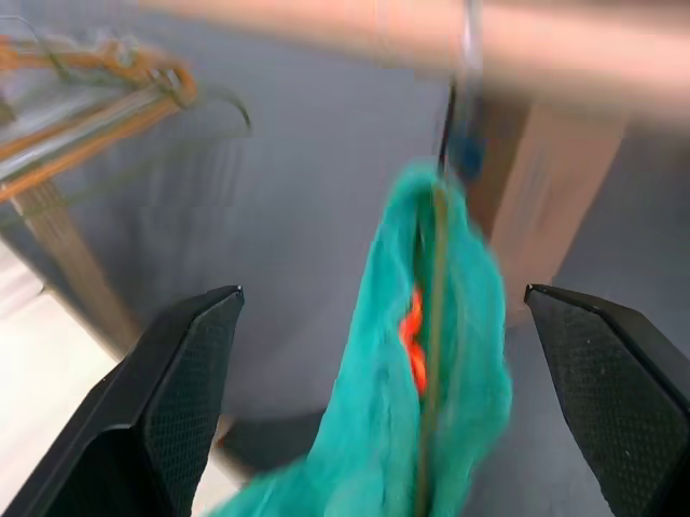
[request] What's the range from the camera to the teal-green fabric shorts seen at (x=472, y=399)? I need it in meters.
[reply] 0.116 m.
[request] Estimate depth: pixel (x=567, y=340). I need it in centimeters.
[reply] 9.1 cm.
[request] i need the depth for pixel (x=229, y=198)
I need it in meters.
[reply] 0.677 m.
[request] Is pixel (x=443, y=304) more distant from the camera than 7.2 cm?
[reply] Yes.
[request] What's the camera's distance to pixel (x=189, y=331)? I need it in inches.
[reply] 3.0 in.
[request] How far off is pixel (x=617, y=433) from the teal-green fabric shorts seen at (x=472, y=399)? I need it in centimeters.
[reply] 4.6 cm.
